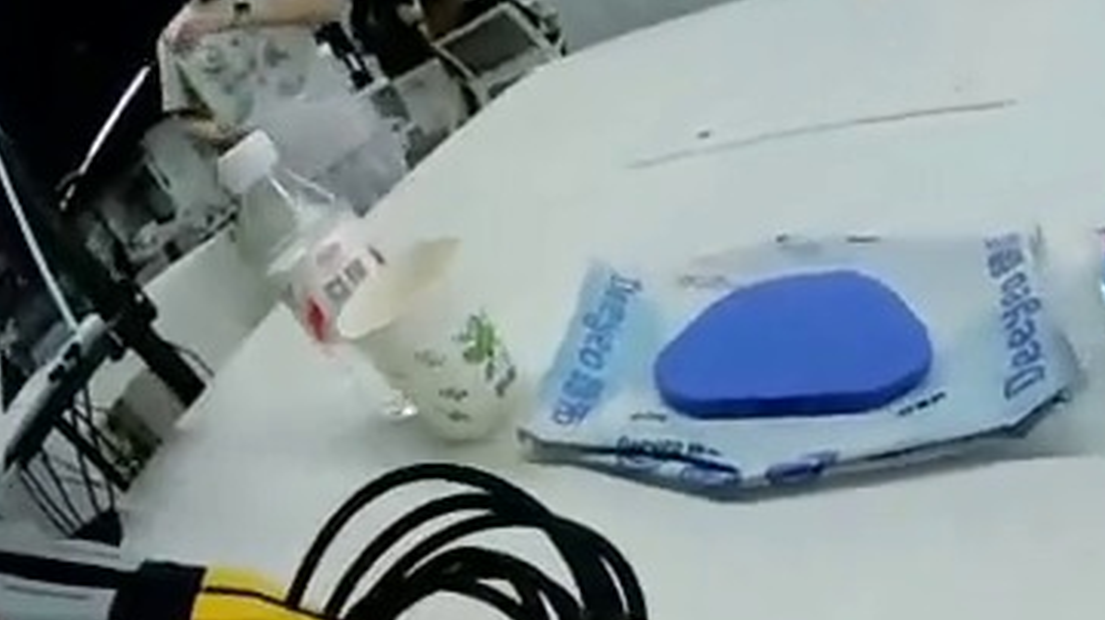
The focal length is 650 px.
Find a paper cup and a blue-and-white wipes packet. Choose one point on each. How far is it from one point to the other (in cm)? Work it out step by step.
Paper cup: pixel (409, 320), depth ≈ 26.0 cm
Blue-and-white wipes packet: pixel (1002, 372), depth ≈ 18.4 cm
Difference across the image ≈ 21.3 cm
Depth difference = 26.0 − 18.4 = 7.6 cm
Distance = √(difference across the image² + depth difference²) = √(21.3² + 7.6²) = 22.6 cm
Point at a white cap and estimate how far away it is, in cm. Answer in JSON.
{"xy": [250, 161], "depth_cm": 27.2}
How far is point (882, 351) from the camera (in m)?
0.218
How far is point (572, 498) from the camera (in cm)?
25.3
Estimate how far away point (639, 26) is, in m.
1.008
